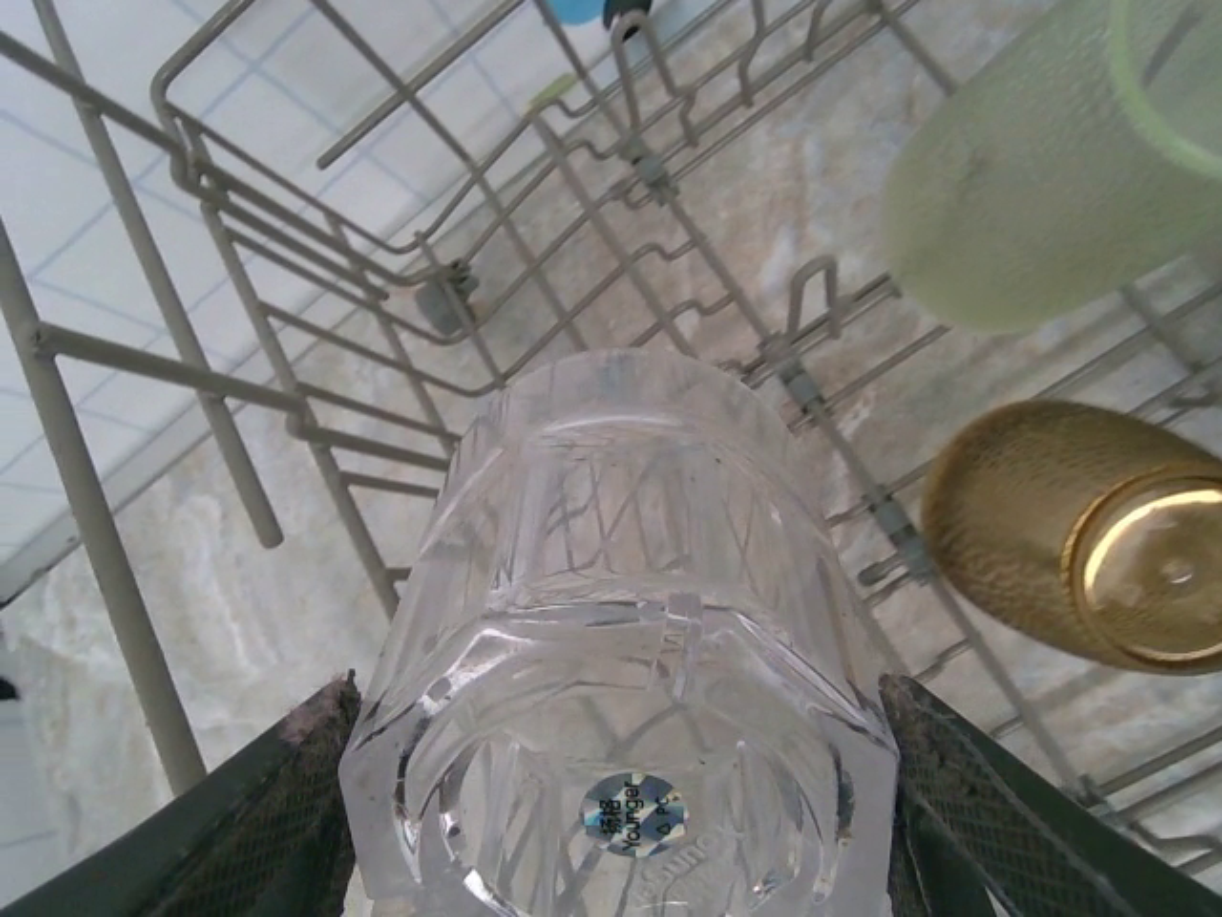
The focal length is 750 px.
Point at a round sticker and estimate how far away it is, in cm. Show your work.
Pixel: (634, 812)
Edge pixels: (583, 814), (686, 814)
Apparent size = 686 − 583 = 103 px
Real size ≈ 1.2 cm
Distance = focal length × real size ÷ apparent size = 750 × 1.2 ÷ 103 = 8.7 cm
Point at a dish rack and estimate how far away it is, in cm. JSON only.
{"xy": [461, 297], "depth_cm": 37.7}
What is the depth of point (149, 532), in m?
0.436
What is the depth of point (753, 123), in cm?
34.4
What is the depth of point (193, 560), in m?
0.422
